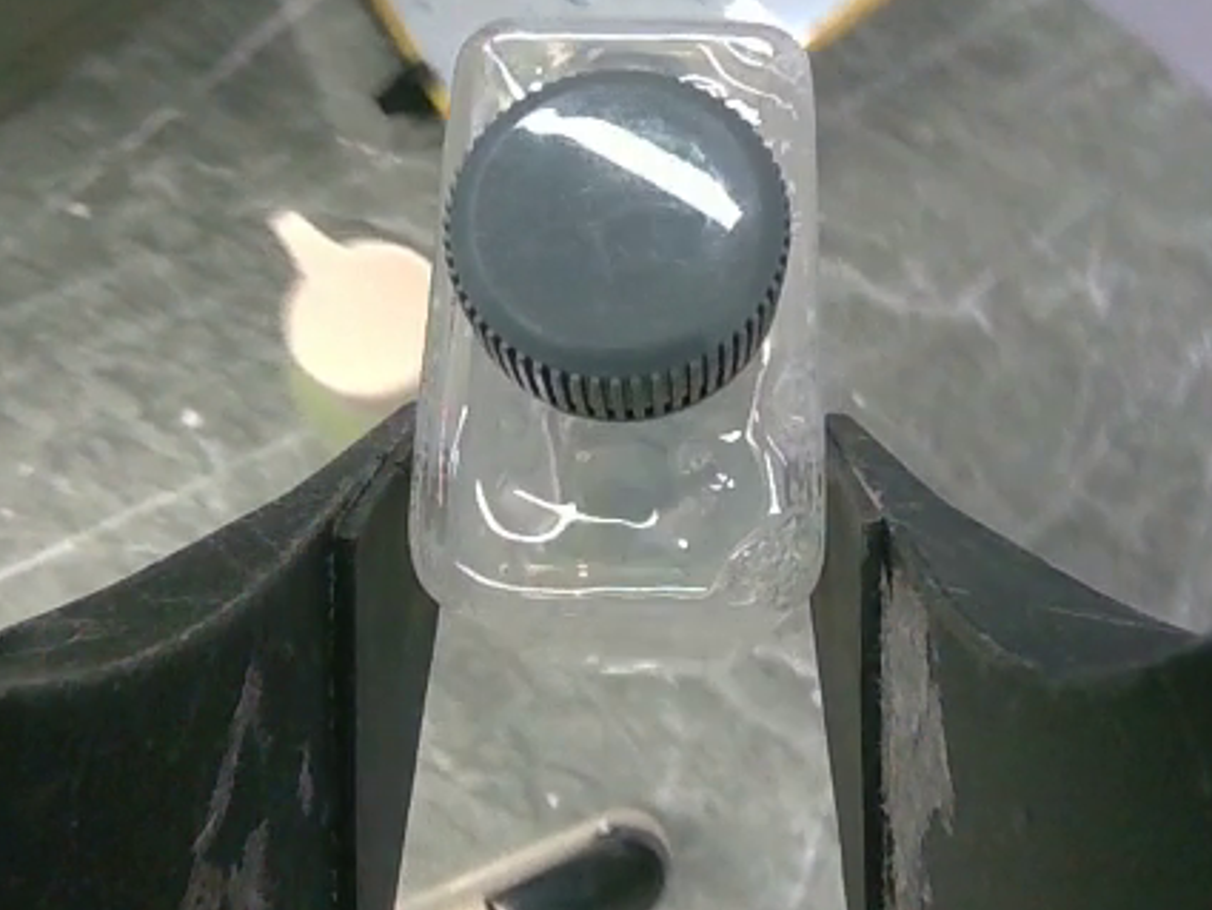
true width of the black cap - 3cm
the black cap camera range - 11cm
